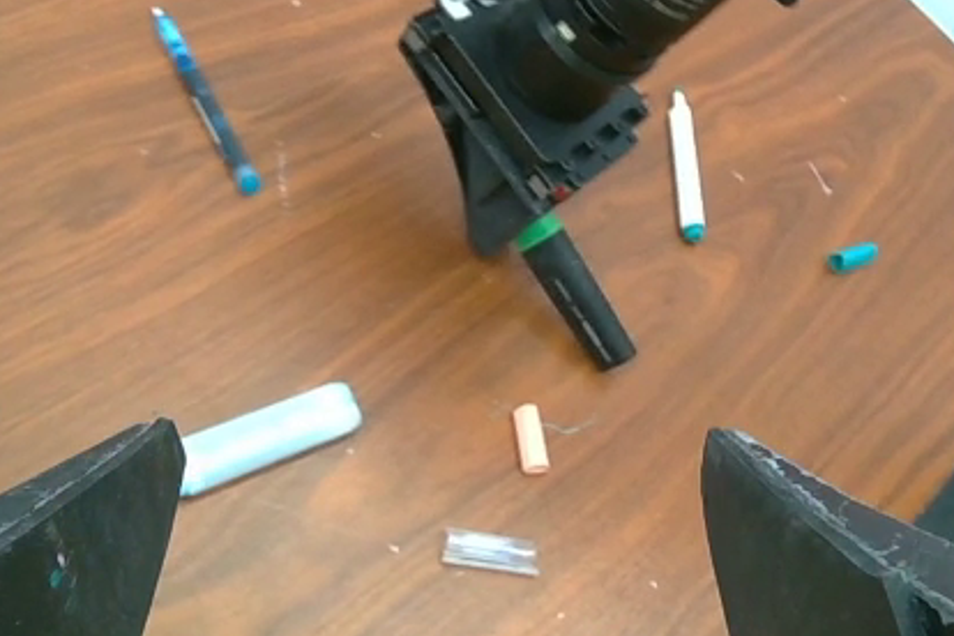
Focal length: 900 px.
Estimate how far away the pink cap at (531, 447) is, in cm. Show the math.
Real size ~ 3.4 cm
Edges: (525, 403), (535, 476)
Size in pixels = sqrt((535 - 525)**2 + (476 - 403)**2) = 74 px
Distance from the camera = focal length * real size / size in pixels = 900 * 3.4 / 74 = 41.4 cm
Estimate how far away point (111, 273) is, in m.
0.40
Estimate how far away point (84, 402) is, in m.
0.37
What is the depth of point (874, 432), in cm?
49.0
